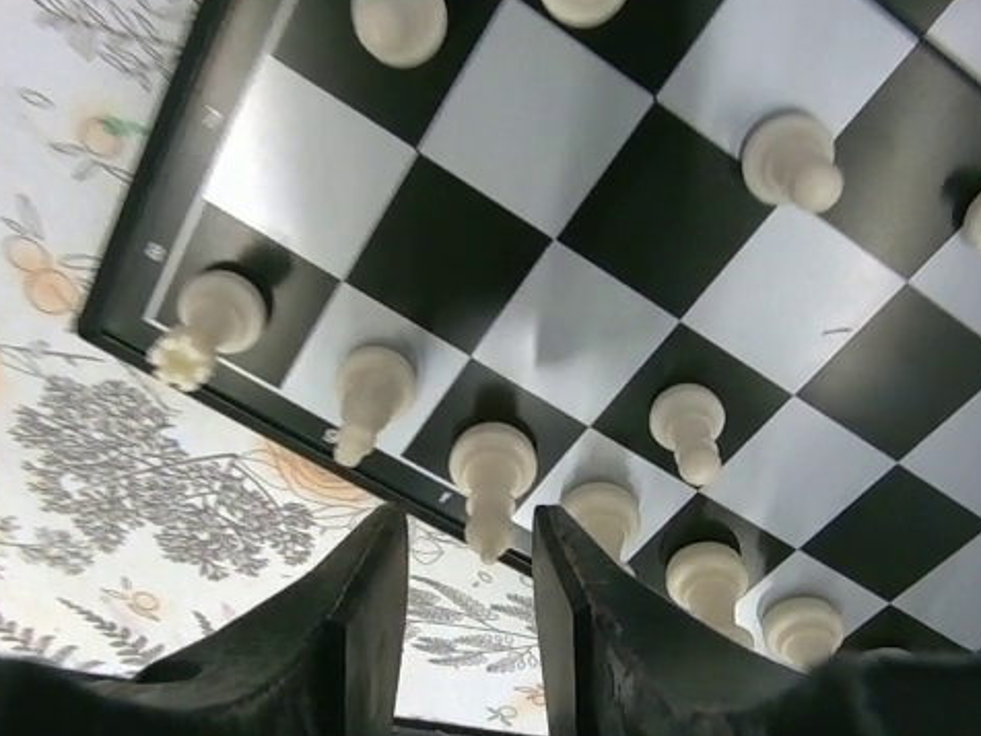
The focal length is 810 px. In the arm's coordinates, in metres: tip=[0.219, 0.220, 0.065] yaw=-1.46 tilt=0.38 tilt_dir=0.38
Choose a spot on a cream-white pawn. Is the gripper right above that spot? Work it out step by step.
Cream-white pawn: at (491, 462)
Going straight down, the gripper lands at: (481, 438)
Offset right in the image ≈ 0.003 m
Offset up in the image ≈ -0.003 m
Image right, in the arm's axes = (cos(yaw), sin(yaw)) = (cos(-1.46), sin(-1.46)) = (0.111, -0.994)
Image up, in the arm's axes = (-sin(yaw), cos(yaw)) = (0.994, 0.111)
Move = offset right · image right + offset up · image up = 0.003 · (0.111, -0.994) + (-0.003) · (0.994, 0.111) = (-0.003, -0.003) m
Target = tip + move = (0.219, 0.220) + (-0.003, -0.003) = (0.216, 0.217) m
Length of the move = √((-0.003)² + (-0.003)²) = 0.004 m
Lined up (within 0.02 m)? 0.004 < 0.02, so yes
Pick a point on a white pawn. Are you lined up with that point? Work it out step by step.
White pawn: at (376, 380)
Going straight down, the gripper lands at: (481, 438)
Offset right in the image ≈ -0.023 m
Offset up in the image ≈ 0.015 m
Image right, in the arm's axes = (cos(yaw), sin(yaw)) = (cos(-1.46), sin(-1.46)) = (0.111, -0.994)
Image up, in the arm's axes = (-sin(yaw), cos(yaw)) = (0.994, 0.111)
Move = offset right · image right + offset up · image up = -0.023 · (0.111, -0.994) + 0.015 · (0.994, 0.111) = (0.012, 0.025) m
Target = tip + move = (0.219, 0.220) + (0.012, 0.025) = (0.231, 0.245) m
Length of the move = √(0.012² + 0.025²) = 0.028 m
Lined up (within 0.02 m)? 0.028 ≥ 0.02, so no
